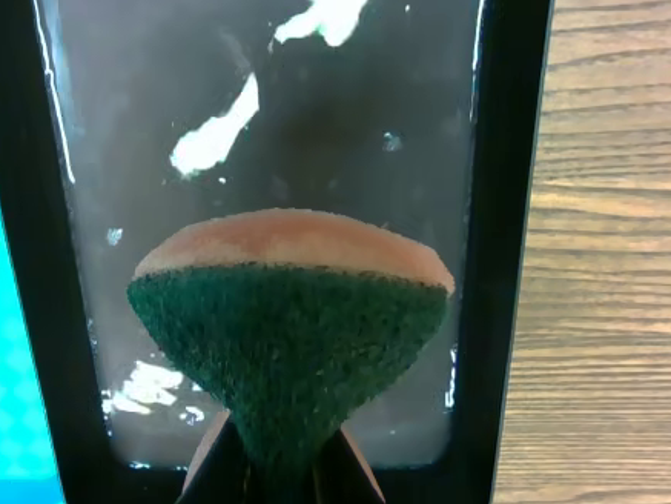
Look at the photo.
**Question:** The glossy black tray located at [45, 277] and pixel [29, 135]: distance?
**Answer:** approx. 5.7 cm

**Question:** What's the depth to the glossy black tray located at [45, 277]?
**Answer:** approx. 19.3 cm

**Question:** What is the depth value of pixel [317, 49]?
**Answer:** approx. 19.4 cm

